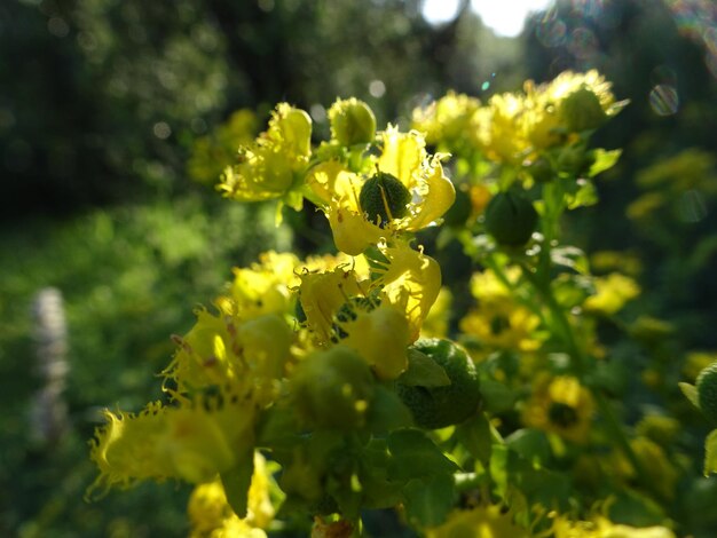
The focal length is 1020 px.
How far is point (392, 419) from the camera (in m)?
0.085
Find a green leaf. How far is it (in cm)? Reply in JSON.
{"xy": [238, 483], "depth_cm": 8.9}
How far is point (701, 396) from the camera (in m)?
0.100
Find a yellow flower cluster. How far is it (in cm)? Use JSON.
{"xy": [521, 116], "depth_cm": 12.7}
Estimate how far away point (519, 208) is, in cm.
12.0
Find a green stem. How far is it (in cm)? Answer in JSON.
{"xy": [582, 370], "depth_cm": 13.1}
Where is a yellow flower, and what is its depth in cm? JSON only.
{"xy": [172, 442], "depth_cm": 8.2}
